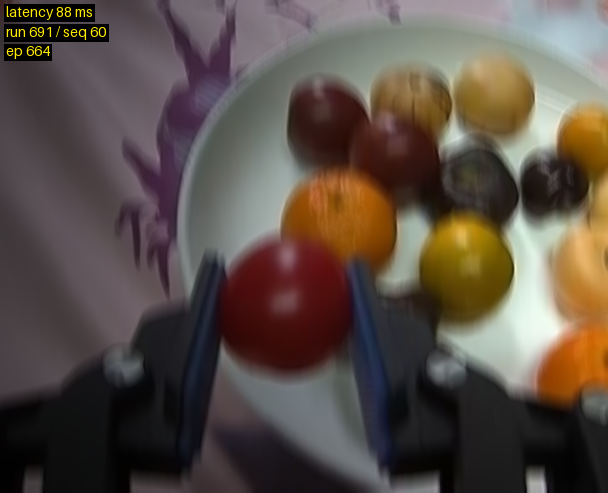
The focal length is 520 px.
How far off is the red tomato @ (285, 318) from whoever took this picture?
About 10.5 cm.
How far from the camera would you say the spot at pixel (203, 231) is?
About 20.7 cm.
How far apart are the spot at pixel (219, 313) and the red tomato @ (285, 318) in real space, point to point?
About 1.5 cm.
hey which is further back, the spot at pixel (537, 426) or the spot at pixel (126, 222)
The spot at pixel (126, 222).
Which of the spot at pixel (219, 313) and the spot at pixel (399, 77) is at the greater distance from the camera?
The spot at pixel (399, 77).
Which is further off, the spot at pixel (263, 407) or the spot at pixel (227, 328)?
The spot at pixel (263, 407).
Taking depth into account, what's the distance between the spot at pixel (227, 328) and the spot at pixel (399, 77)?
About 17.6 cm.
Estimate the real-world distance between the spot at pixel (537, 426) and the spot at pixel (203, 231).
About 15.7 cm.
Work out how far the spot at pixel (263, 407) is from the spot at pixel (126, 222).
About 11.5 cm.
